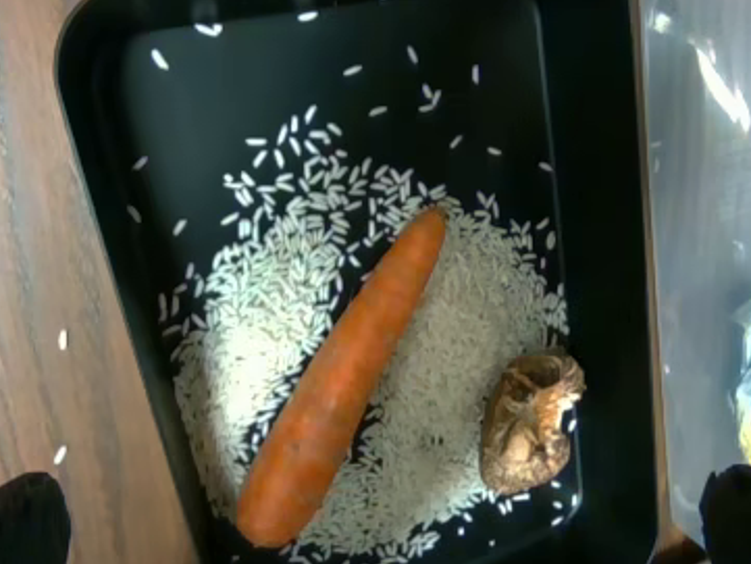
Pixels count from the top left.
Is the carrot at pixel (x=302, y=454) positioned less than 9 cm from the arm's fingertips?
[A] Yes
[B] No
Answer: B
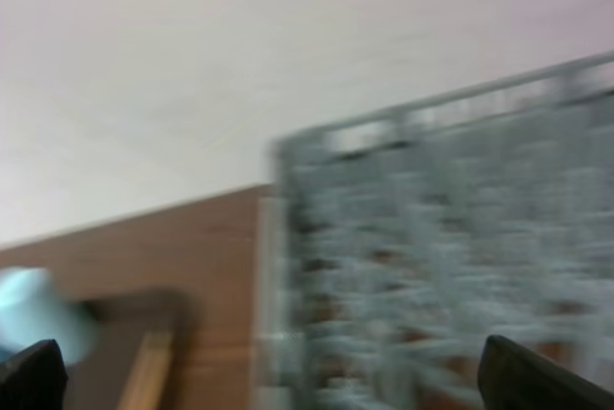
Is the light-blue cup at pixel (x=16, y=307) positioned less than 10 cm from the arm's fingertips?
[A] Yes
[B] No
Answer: B
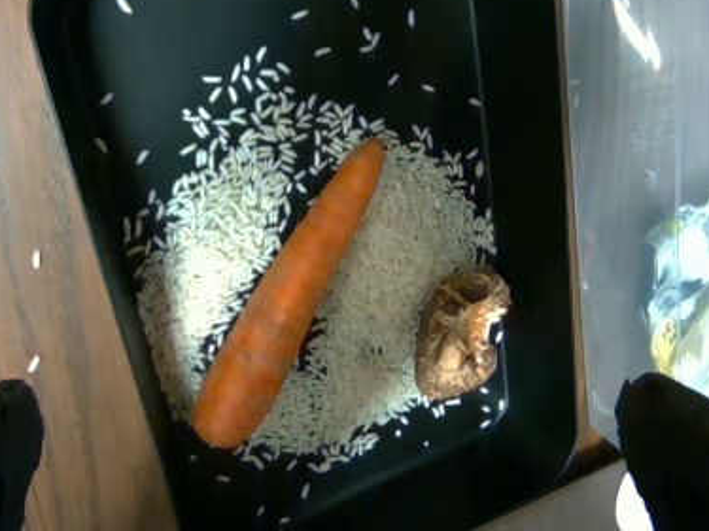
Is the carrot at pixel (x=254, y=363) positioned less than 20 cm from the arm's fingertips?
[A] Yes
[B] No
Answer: A
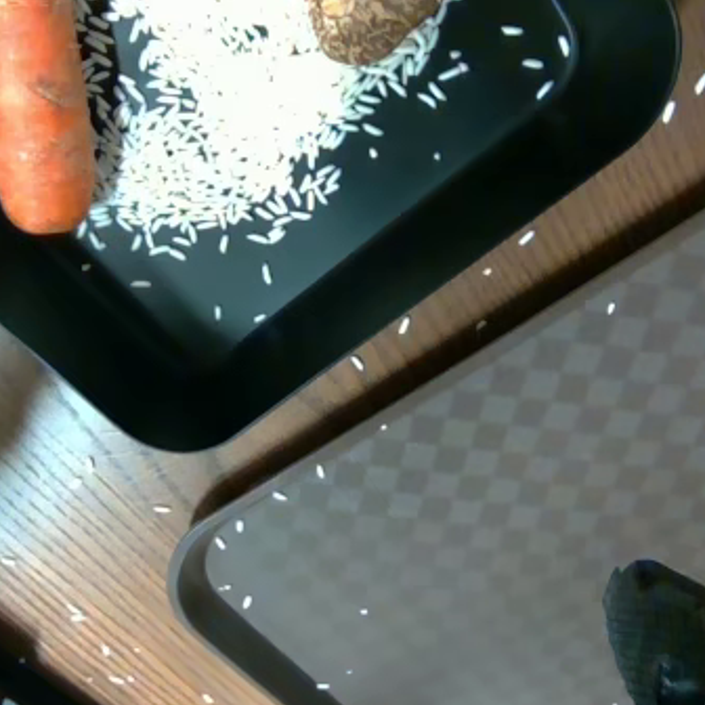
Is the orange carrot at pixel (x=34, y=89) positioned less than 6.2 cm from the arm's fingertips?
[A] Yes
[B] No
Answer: B
